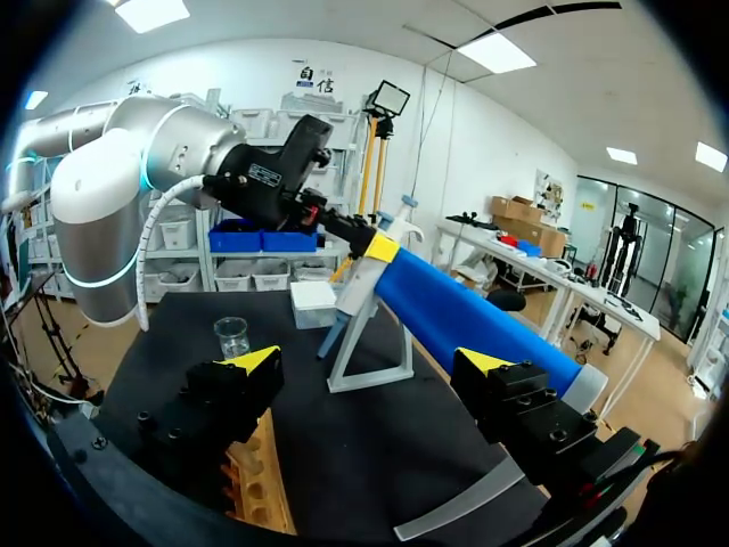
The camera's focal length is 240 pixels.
Q1. Quick one: depth of pixel [508, 267]?
A1. 2.82 m.

Q2. Which is at less depth: the stand seen at [371, 380] or pixel [334, 227]?
A2. Pixel [334, 227] is the nearer one.

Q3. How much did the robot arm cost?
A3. Can't tell from the photo.

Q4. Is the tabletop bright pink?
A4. No, it's black.

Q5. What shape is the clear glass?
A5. The clear glass is cylindrical.

